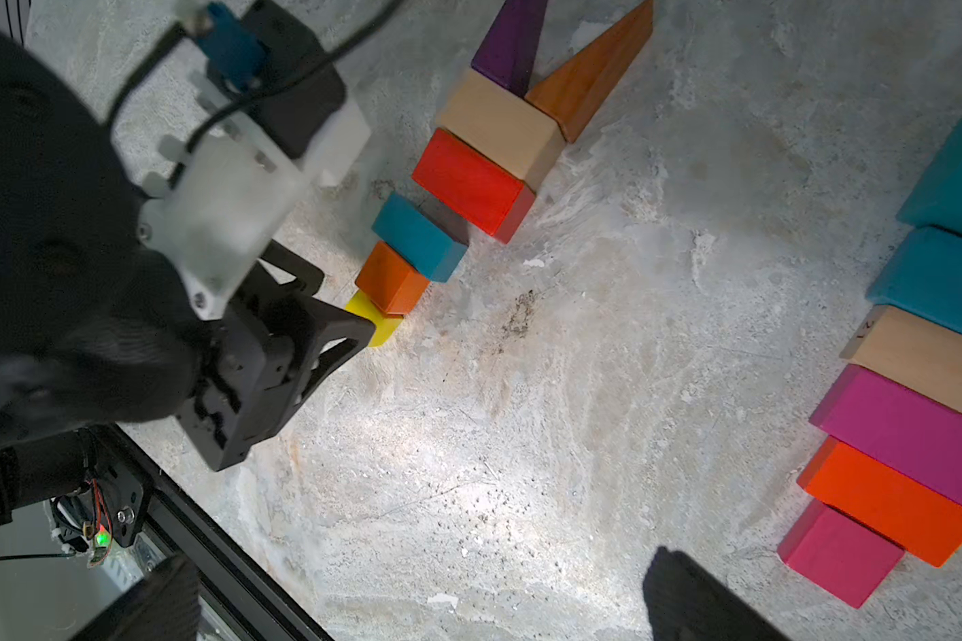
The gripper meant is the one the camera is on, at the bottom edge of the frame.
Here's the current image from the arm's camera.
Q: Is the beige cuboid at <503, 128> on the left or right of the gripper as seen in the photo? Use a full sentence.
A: In the photo, the beige cuboid at <503, 128> is found to the right of the gripper.
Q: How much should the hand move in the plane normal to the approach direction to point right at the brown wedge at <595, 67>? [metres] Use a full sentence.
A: The alignment correction needed for the brown wedge at <595, 67> in the tool frame is 0.085 metres right and 0.104 metres up.
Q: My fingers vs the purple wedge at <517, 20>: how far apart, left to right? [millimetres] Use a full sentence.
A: Compared with the fingertips, the purple wedge at <517, 20> sits off to the side by 50 millimetres right.
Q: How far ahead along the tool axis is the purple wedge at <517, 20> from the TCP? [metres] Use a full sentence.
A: Along the tool axis, the purple wedge at <517, 20> sits beyond the tool tip by 0.222 metres.
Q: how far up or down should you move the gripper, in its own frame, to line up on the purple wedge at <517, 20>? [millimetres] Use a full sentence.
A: The up/down offset of the purple wedge at <517, 20> from the tool axis, in the gripper's frame, is 126 millimetres up.
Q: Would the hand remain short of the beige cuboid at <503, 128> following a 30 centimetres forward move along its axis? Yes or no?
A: no
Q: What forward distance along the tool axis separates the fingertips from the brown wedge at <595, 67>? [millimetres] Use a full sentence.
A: In the pointing direction, the distance still to close between the jaws and the brown wedge at <595, 67> is 193 millimetres.
